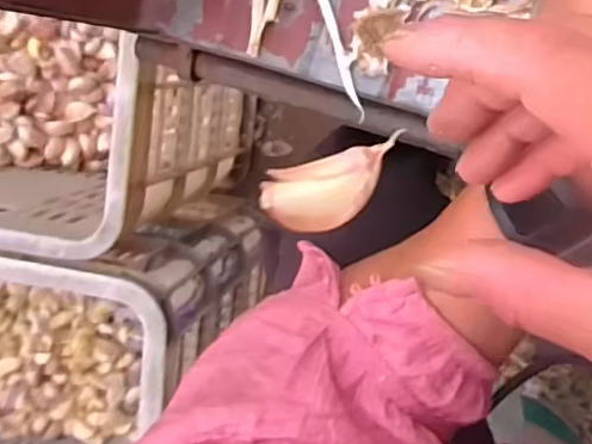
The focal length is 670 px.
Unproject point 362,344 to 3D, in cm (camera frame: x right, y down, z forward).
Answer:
(3.0, 5.1, 29.3)

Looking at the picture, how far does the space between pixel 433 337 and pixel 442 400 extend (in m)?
0.026

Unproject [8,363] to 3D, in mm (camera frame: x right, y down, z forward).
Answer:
(-350, 170, 967)

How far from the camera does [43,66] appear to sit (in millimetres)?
766

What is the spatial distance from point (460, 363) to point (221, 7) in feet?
0.751

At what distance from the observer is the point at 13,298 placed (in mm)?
960

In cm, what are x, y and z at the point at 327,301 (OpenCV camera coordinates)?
(1.6, 3.4, 30.6)

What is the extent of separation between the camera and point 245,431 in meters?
0.285

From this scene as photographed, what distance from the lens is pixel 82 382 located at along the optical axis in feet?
3.157

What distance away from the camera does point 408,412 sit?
287 millimetres

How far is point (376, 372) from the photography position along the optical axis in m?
0.288

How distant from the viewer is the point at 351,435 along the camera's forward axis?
280mm

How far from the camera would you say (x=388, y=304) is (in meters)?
0.282

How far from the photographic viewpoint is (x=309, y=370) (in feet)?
0.941

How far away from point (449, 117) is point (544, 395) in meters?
0.622
